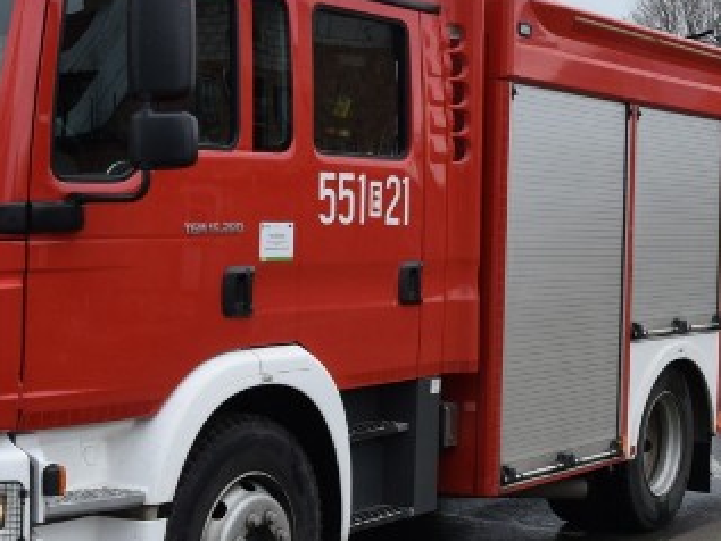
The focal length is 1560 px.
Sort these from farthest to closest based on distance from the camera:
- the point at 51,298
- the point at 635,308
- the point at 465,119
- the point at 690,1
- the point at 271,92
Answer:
1. the point at 690,1
2. the point at 635,308
3. the point at 465,119
4. the point at 271,92
5. the point at 51,298

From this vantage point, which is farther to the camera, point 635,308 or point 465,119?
point 635,308

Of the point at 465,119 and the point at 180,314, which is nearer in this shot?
the point at 180,314

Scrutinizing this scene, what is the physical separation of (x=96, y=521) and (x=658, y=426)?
177 inches

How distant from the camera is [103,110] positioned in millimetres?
5044

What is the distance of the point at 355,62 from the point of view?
6.19 meters

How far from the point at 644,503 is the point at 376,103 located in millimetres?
3381

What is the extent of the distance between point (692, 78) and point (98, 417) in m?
4.81

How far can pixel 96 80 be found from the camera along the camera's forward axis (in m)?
5.03

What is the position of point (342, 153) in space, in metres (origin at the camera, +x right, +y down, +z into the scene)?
(-0.07, -0.46, 6.07)

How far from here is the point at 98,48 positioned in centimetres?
504

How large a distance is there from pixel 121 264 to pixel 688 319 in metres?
4.45

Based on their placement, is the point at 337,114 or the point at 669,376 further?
the point at 669,376

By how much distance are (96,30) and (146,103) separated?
313 mm

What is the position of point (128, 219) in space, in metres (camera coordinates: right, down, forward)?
(-0.75, -0.17, 5.09)

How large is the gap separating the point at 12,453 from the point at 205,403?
77 cm

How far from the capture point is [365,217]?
6170mm

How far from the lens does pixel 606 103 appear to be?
7.70m

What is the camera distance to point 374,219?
6.23m

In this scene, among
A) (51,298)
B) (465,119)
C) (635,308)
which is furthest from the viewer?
(635,308)

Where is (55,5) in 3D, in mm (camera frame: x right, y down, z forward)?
(-958, -835, 4944)

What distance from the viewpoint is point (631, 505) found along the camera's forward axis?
849 centimetres

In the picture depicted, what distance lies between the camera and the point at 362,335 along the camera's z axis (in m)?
6.17
